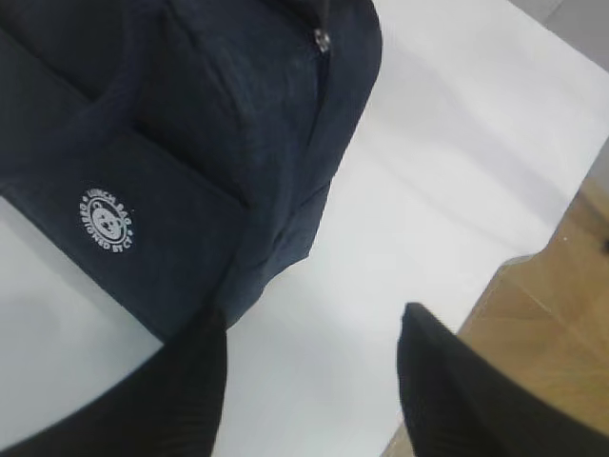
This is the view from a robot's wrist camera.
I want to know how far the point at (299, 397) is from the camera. Roughly 11.8 inches.
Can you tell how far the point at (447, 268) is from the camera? Looks like 15.4 inches.
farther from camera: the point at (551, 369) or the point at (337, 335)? The point at (551, 369).
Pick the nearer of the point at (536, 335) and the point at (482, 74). Looks like the point at (482, 74).
